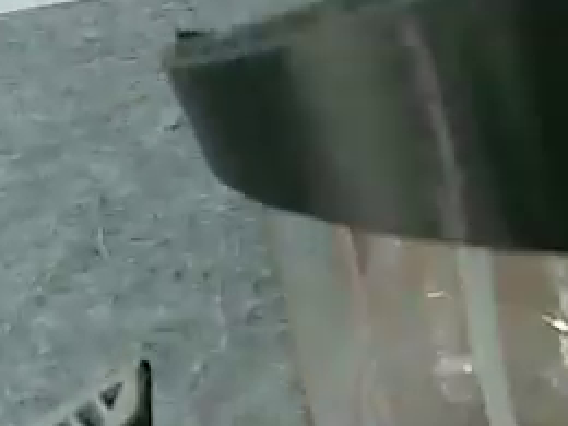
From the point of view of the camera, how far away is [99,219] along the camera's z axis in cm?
37.8

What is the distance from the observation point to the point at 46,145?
16.42 inches

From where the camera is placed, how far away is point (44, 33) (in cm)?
47.8

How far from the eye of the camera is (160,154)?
0.41m

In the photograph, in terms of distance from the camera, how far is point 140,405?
0.12 meters

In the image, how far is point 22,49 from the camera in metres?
0.47
